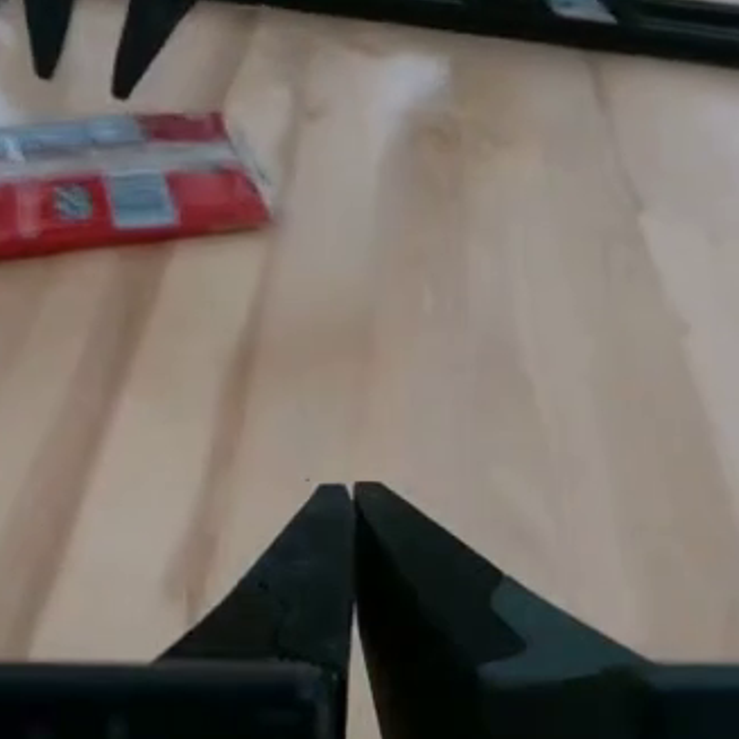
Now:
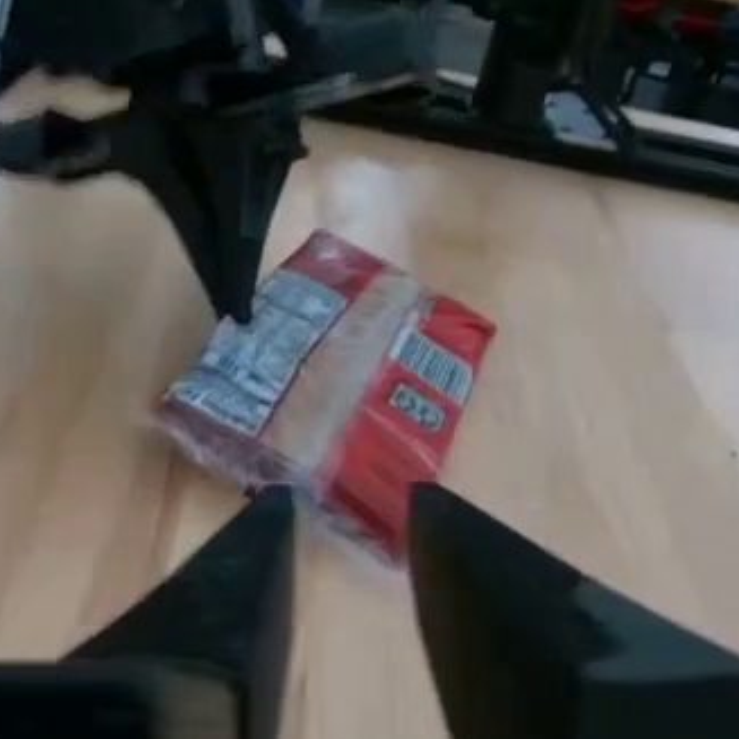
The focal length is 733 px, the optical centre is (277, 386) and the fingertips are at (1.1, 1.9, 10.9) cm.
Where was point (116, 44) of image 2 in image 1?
out of view
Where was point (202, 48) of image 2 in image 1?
out of view
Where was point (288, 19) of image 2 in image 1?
out of view
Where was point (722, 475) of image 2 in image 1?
[664, 352]
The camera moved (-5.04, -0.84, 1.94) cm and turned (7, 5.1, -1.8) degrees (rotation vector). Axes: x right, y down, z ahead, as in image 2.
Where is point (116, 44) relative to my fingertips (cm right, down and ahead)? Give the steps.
Match in image 1: out of view, so can't triangulate
Estimated depth ≈ 25.5 cm
Right of the camera = (x - centre x) * depth / focal length = (116 - 277) * 25.5 / 733 = -5.6 cm
Down from the camera = (y - centre y) * depth / focal length = (44 - 386) * 25.5 / 733 = -11.9 cm
From the fingertips = (right, down, depth) - fingertips = (-5.6, -11.9, 25.5) - (1.1, 1.9, 10.9) = (-6.7, -13.8, 14.6) cm
Would closing now pinch that exact spot? no
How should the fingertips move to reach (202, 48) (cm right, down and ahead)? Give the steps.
Match in image 1: out of view, so can't triangulate
Estimated depth ≈ 25.0 cm
Right of the camera = (x - centre x) * depth / focal length = (202 - 277) * 25.0 / 733 = -2.6 cm
Down from the camera = (y - centre y) * depth / focal length = (48 - 386) * 25.0 / 733 = -11.5 cm
From the fingertips = (right, down, depth) - fingertips = (-2.6, -11.5, 25.0) - (1.1, 1.9, 10.9) = (-3.7, -13.4, 14.1) cm
Would closing now pinch that exact spot? no
